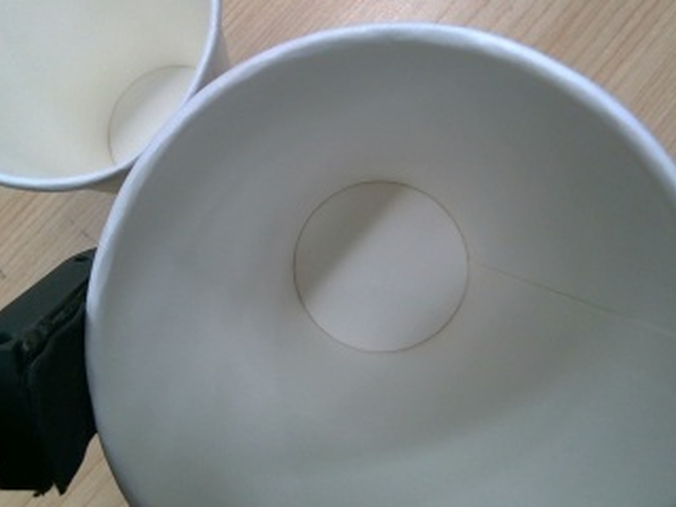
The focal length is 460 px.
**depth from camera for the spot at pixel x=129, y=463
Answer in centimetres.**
6.7 cm, roughly.

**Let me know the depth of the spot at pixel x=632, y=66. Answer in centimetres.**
Close to 18.3 cm.

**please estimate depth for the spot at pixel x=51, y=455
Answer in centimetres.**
6.0 cm from the camera.

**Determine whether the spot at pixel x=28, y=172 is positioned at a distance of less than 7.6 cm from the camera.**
Nope

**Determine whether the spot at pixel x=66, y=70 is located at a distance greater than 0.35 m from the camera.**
Nope

